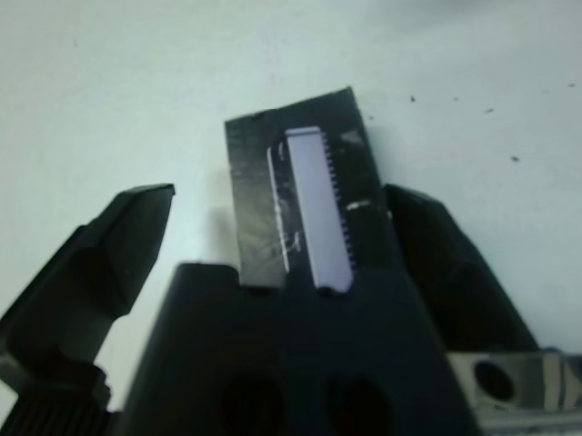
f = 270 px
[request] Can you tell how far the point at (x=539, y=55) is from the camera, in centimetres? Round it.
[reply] Roughly 10 centimetres.
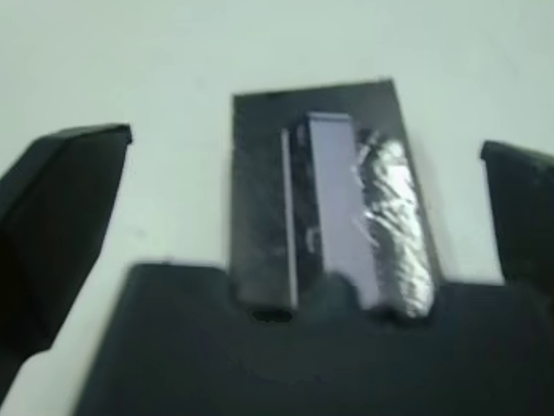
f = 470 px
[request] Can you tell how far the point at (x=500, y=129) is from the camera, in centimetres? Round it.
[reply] Roughly 18 centimetres.
